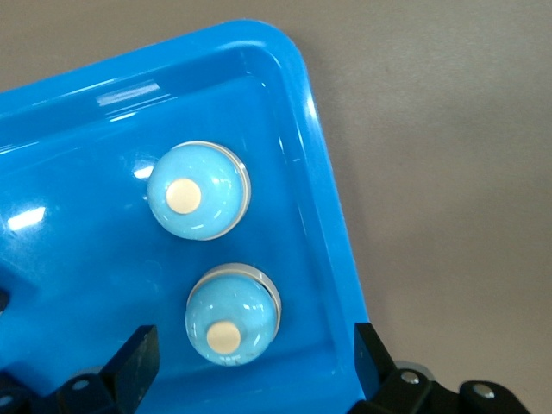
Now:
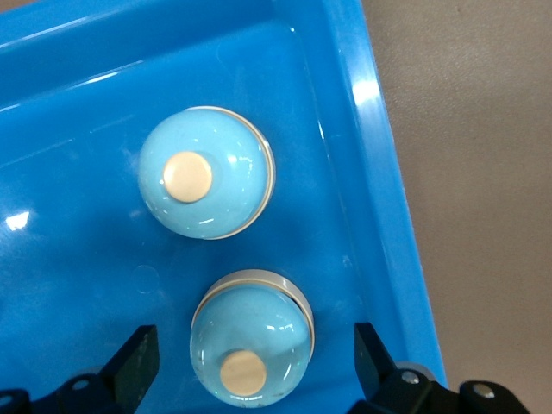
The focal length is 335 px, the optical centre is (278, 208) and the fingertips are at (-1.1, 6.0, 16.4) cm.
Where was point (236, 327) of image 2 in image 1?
[219, 304]
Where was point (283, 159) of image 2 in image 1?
[256, 177]
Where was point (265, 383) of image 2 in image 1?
[239, 344]
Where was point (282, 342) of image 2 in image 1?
[254, 317]
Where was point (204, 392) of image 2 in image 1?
[197, 354]
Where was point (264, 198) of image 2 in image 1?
[241, 208]
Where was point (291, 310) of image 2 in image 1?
[262, 294]
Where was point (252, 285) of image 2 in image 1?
[232, 274]
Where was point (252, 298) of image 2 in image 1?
[232, 284]
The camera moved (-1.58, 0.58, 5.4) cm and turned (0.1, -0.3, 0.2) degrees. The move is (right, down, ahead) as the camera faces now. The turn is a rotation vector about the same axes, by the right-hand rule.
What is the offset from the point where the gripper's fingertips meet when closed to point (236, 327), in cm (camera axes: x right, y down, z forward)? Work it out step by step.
In image 1: (219, 304)
Lens distortion: small
Corrected for the turn = (219, 304) rotated by (-0.1, 0.3, -0.2) degrees = (221, 305)
Shift in y = 305 - 327 = -22 px
Pixels from centre = 305 - 208 = 97 px
Depth = (focal length * move down - pixels from centre * move ahead) / shift = (335 * 0.58 - 97 * 5.4) / (-22) = (194.3 - 523.8) / (-22) = -329.5 / (-22) = 15.0 cm
Right of the camera = (x - centre x) * depth / focal length = (236 - 278) * 15.0 / 335 = -1.9 cm
Down from the camera = (y - centre y) * depth / focal length = (327 - 208) * 15.0 / 335 = 5.3 cm
Offset = (right, down, depth) - fingertips = (-1.9, 5.3, 15.0) - (-1.1, 6.0, 16.4) = (-0.8, -0.7, -1.4) cm
Would the fingertips close on that exact spot? yes
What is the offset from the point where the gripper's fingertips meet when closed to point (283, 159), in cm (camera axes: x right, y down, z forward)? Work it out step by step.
In image 1: (256, 177)
Lens distortion: small
Corrected for the turn = (256, 177) rotated by (-0.1, 0.3, -0.2) degrees = (258, 178)
Shift in x = 258 - 283 = -25 px
Pixels from centre = 258 - 278 = -20 px
Depth = (focal length * move right - pixels from centre * move ahead) / shift = (335 * (-1.58) - (-20) * 5.4) / (-25) = (-529.3 - (-108)) / (-25) = -421.3 / (-25) = 16.9 cm
Right of the camera = (x - centre x) * depth / focal length = (283 - 278) * 16.9 / 335 = 0.3 cm
Down from the camera = (y - centre y) * depth / focal length = (159 - 208) * 16.9 / 335 = -2.5 cm
Offset = (right, down, depth) - fingertips = (0.3, -2.5, 16.9) - (-1.1, 6.0, 16.4) = (1.4, -8.5, 0.5) cm
Would the fingertips close on that exact spot? no
